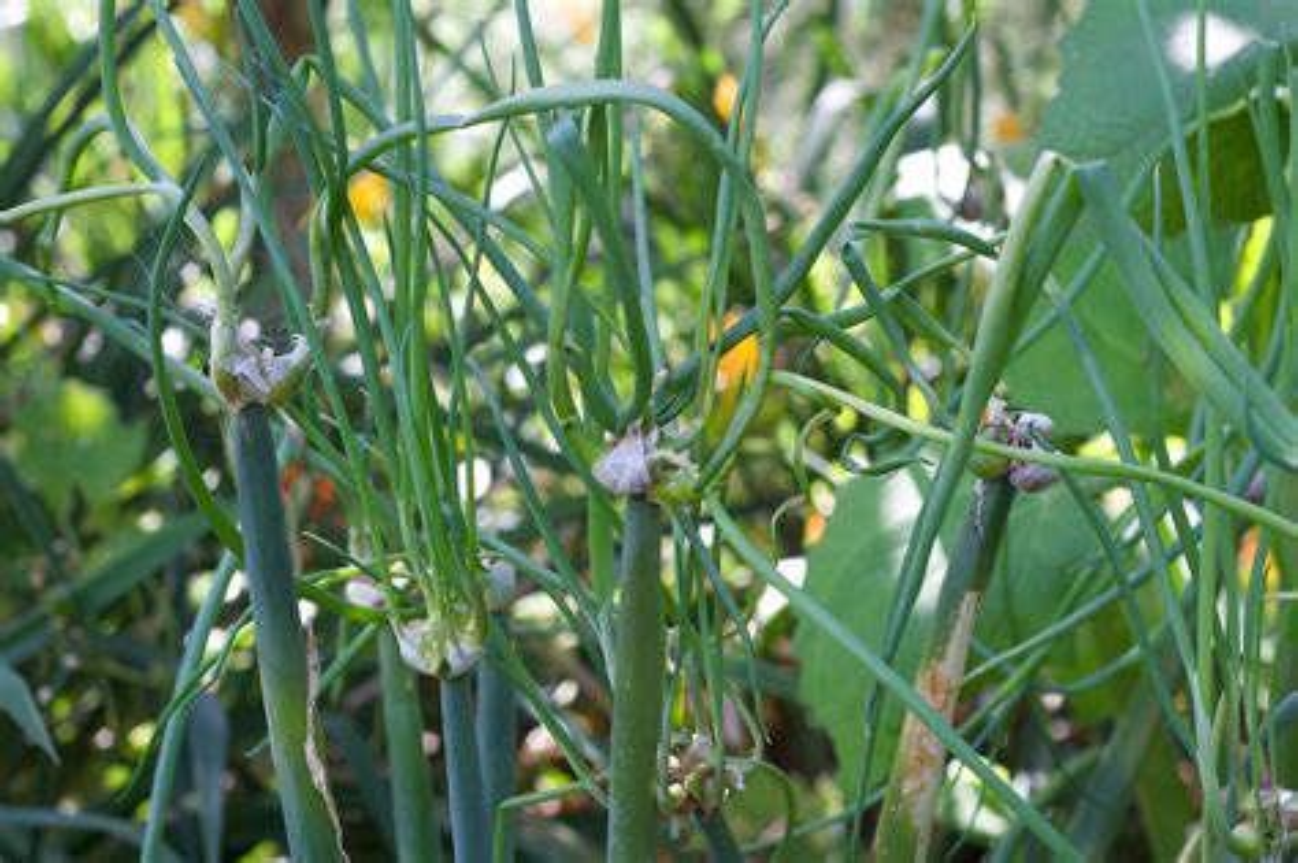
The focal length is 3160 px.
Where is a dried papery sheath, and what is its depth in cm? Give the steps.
Position in the image: (256, 368)
Opposite edges: (212, 360), (305, 376)
Size in pixels = √((305 - 212)² + (376 - 360)²) = 94 px
Physical size ≈ 2.8 cm
Depth = focal length × physical size / size in pixels = 3160 × 2.8 / 94 = 94.1 cm
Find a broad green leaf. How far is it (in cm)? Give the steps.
Position in the image: (872, 593)
Opposite edges: (803, 667), (1074, 508)
Size in pixels = √((1074 - 803)² + (667 - 508)²) = 314 px
Physical size ≈ 13.7 cm
Depth = focal length × physical size / size in pixels = 3160 × 13.7 / 314 = 137.9 cm
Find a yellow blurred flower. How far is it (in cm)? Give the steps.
Position in the image: (732, 379)
Opposite edges: (716, 439), (740, 310)
Size in pixels = √((740 - 716)² + (439 - 310)²) = 131 px
Physical size ≈ 7.1 cm
Depth = focal length × physical size / size in pixels = 3160 × 7.1 / 131 = 171.3 cm
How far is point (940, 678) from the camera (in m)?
0.971
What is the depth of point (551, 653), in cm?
174.6
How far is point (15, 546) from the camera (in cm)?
179.8
